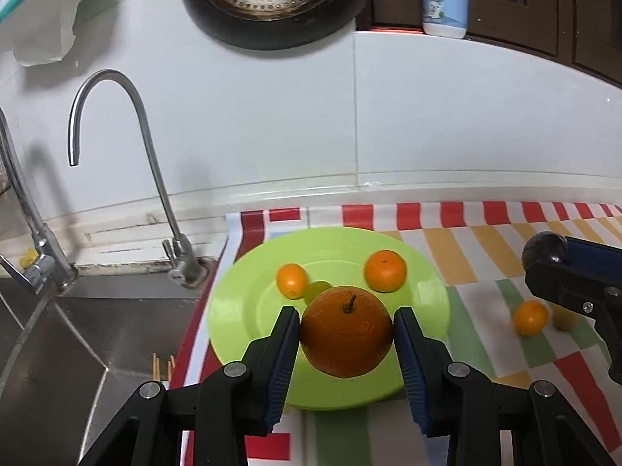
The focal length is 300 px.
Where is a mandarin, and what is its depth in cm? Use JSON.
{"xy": [386, 271], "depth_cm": 26.8}
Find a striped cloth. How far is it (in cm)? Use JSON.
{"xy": [470, 245], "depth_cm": 35.0}
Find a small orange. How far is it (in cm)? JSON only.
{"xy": [292, 281], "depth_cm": 26.6}
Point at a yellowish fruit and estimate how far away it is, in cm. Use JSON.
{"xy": [564, 319], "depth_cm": 22.1}
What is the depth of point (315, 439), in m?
0.17
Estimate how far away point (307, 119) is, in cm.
33.5
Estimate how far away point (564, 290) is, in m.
0.11
